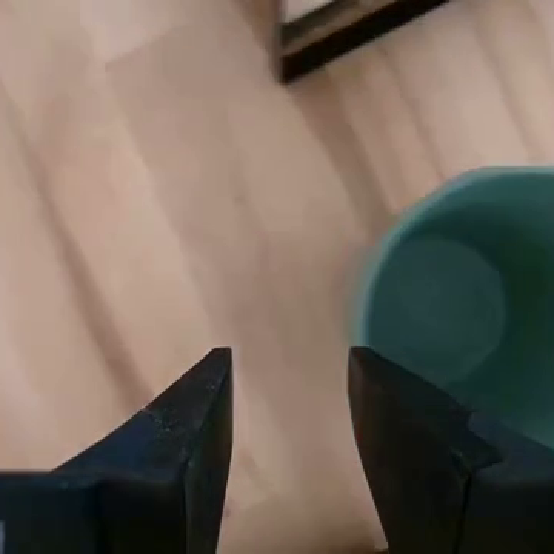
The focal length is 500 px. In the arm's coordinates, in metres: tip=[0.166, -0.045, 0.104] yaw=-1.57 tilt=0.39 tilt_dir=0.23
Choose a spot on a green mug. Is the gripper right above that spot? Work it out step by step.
Green mug: pixel (530, 308)
Where the gripper would land: (297, 323)
Offset right in the image ≈ 0.091 m
Offset up in the image ≈ 0.009 m
Image right, in the arm's axes = (cos(yaw), sin(yaw)) = (cos(-1.57), sin(-1.57)) = (0.001, -1.000)
Image up, in the arm's axes = (-sin(yaw), cos(yaw)) = (1.000, 0.001)
Move = offset right * image right + offset up * image up = 0.091 * (0.001, -1.000) + 0.009 * (1.000, 0.001) = (0.009, -0.091) m
Goal = tip + move = (0.166, -0.045) + (0.009, -0.091) = (0.175, -0.136) m
Length of the move = sqrt(0.009^2 + (-0.091)^2) = 0.091 m
Lined up (within 0.02 m)? 0.091 >= 0.02, so no
